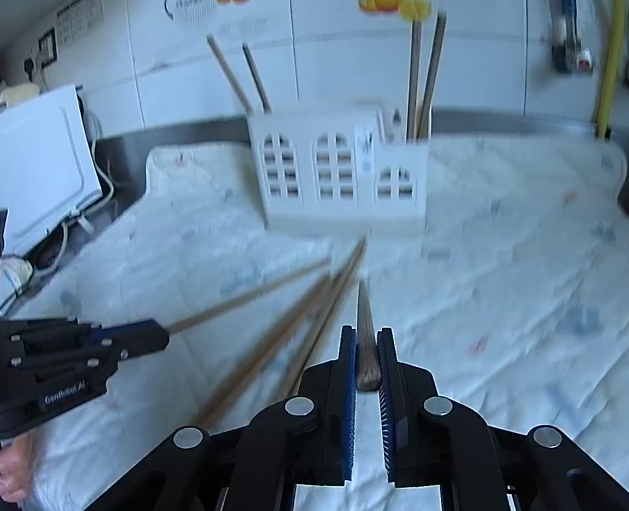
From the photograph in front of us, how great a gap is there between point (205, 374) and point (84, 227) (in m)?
0.456

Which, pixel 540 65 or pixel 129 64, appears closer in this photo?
pixel 540 65

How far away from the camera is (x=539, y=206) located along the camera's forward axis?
40.1 centimetres

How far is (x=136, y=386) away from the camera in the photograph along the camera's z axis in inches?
9.71

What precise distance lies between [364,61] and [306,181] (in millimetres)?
216

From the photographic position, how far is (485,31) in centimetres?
36.5

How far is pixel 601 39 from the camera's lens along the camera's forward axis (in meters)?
0.301

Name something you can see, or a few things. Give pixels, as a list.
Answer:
- white appliance (26, 167)

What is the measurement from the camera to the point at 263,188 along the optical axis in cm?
40.3

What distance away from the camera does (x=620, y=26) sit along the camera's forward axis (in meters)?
0.259

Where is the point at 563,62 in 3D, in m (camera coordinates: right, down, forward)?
(0.319, -0.258, 0.335)

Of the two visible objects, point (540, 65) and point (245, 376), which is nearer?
point (245, 376)

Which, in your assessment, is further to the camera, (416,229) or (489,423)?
(416,229)

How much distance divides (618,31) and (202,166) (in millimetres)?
666

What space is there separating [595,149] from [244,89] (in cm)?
53.2

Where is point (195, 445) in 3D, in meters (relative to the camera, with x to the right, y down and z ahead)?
(-0.025, 0.038, 0.062)

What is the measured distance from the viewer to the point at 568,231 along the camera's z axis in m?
0.346

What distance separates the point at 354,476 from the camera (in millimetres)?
175
